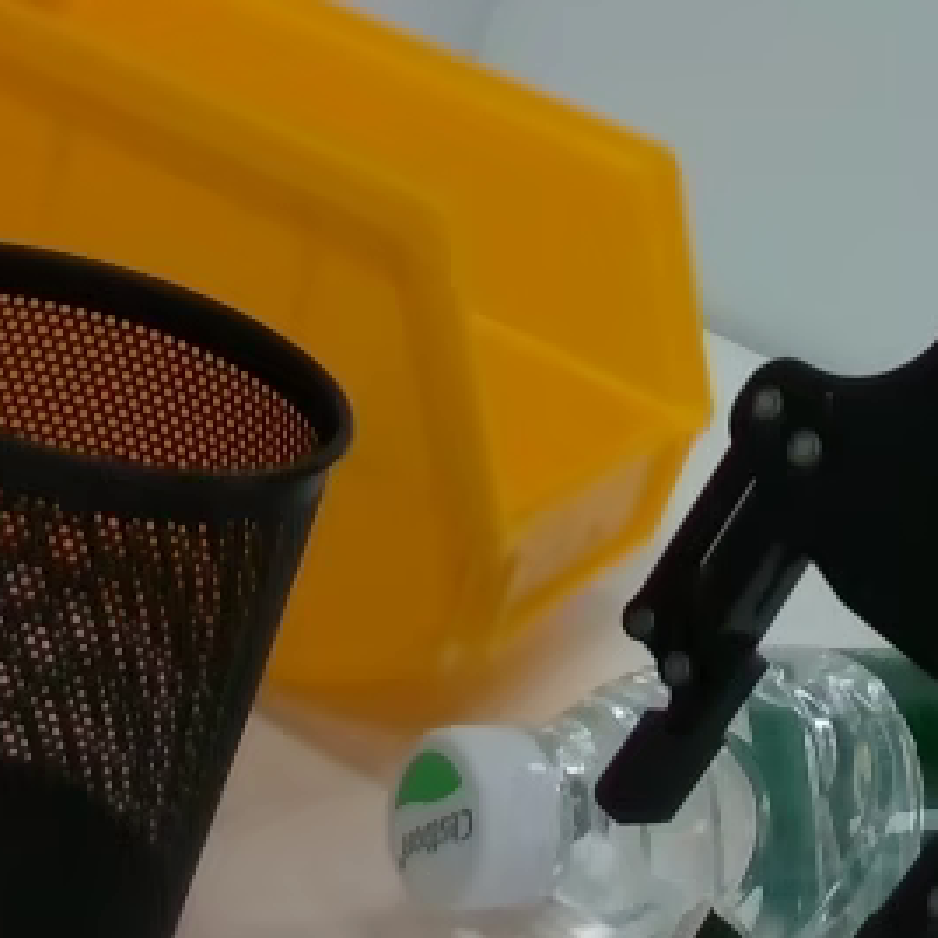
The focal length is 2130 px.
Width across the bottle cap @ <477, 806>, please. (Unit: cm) 3.2 centimetres
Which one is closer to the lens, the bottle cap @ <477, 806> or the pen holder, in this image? the pen holder
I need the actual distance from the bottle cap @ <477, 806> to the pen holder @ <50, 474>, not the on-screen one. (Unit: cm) 11.3 centimetres
